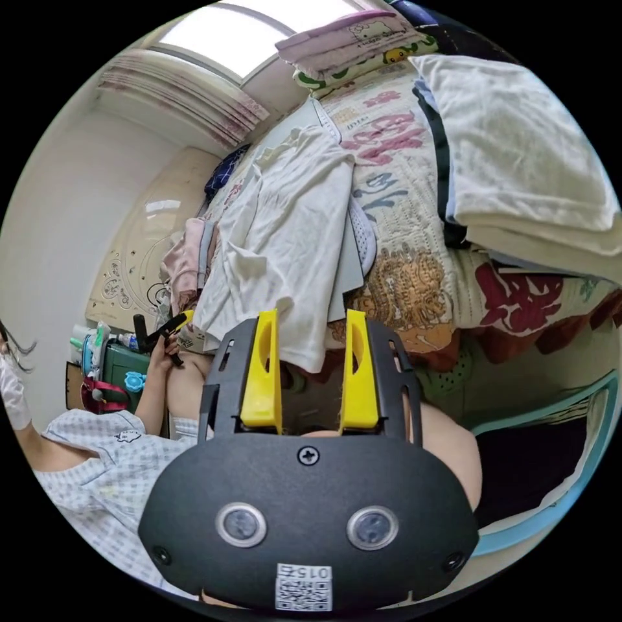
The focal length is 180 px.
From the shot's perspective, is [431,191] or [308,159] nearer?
[431,191]

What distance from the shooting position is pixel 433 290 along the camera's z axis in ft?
0.865

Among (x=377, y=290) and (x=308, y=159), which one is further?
(x=308, y=159)

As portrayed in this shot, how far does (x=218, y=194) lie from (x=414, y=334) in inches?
94.77

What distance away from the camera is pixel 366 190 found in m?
0.382

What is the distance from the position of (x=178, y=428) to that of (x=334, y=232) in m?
0.954

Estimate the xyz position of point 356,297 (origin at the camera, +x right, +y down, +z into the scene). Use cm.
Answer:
(8.6, -3.5, 33.8)

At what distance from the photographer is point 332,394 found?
100.1cm

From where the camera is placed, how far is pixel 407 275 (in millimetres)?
289

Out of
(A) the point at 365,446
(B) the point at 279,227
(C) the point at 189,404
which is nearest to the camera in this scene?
(A) the point at 365,446

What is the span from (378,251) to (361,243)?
0.039m

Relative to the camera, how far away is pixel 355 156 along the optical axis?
0.431 metres

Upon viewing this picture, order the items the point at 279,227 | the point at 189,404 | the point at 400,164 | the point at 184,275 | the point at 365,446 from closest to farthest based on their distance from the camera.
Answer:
the point at 365,446 < the point at 400,164 < the point at 279,227 < the point at 189,404 < the point at 184,275

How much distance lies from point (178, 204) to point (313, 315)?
2.695m

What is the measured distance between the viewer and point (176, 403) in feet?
2.054

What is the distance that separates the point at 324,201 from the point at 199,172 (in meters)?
3.015

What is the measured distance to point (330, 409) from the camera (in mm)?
987

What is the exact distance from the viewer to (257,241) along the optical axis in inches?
21.85

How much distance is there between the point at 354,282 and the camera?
31.7 cm

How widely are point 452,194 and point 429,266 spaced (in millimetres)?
126

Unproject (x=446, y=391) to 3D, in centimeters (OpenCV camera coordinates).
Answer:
(60.0, 33.1, 62.8)

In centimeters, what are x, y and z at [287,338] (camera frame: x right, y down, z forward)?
(-4.7, 4.8, 37.8)
